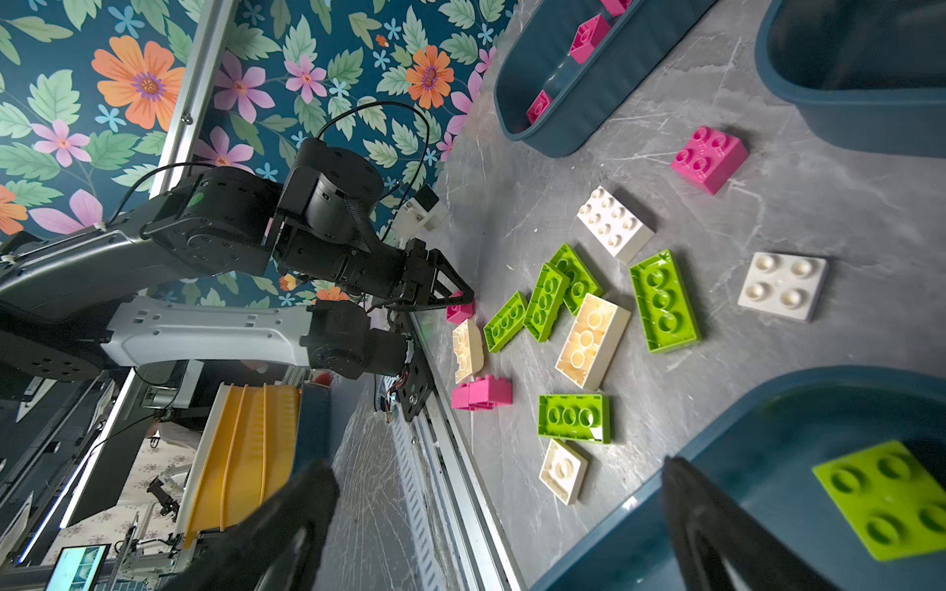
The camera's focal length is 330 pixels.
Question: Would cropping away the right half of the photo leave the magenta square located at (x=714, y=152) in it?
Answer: no

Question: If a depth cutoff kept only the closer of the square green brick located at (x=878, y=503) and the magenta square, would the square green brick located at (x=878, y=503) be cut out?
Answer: no

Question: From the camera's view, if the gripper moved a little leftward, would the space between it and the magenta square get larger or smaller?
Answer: larger

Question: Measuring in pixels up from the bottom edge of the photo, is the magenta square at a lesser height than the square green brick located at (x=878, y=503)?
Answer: no

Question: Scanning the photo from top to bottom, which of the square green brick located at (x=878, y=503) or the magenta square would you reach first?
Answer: the magenta square

